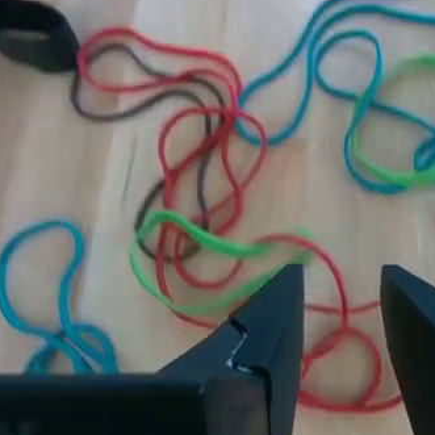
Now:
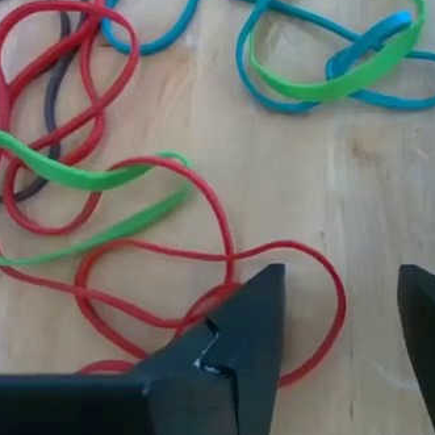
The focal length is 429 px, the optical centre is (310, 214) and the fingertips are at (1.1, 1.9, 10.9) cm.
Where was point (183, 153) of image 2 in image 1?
[303, 226]
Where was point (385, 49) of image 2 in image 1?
out of view
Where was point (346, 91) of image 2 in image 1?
[432, 179]
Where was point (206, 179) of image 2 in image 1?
[322, 246]
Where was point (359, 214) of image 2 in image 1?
out of view
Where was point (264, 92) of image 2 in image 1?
[364, 176]
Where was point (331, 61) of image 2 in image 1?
[418, 151]
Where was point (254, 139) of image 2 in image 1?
[357, 213]
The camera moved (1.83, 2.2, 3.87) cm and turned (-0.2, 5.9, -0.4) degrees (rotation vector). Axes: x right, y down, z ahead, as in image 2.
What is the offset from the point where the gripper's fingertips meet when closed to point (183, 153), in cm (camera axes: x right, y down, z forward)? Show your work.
Match in image 1: (303, 226)
Lens distortion: small
Corrected for the turn = (303, 226) rotated by (0.2, -5.9, 0.4) degrees = (259, 224)
Shift in x = 259 - 183 = 76 px
Pixels from centre = 259 - 310 = -51 px
Depth = (focal length * move right - pixels from centre * move ahead) / shift = (429 * 1.83 - (-51) * 3.87) / 76 = (785.07 - (-197.37)) / 76 = 982.44 / 76 = 12.9 cm
Right of the camera = (x - centre x) * depth / focal length = (183 - 310) * 12.9 / 429 = -3.8 cm
Down from the camera = (y - centre y) * depth / focal length = (153 - 214) * 12.9 / 429 = -1.8 cm
Offset = (right, down, depth) - fingertips = (-3.8, -1.8, 12.9) - (1.1, 1.9, 10.9) = (-4.9, -3.7, 2.0) cm
Between the fingers? no
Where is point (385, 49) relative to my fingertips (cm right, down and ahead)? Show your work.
Match in image 1: out of view, so can't triangulate
Depth ~ 12.5 cm
Right of the camera = (x - centre x) * depth / focal length = (385 - 310) * 12.5 / 429 = 2.2 cm
Down from the camera = (y - centre y) * depth / focal length = (49 - 214) * 12.5 / 429 = -4.8 cm
Offset = (right, down, depth) - fingertips = (2.2, -4.8, 12.5) - (1.1, 1.9, 10.9) = (1.1, -6.7, 1.6) cm
Between the fingers? no
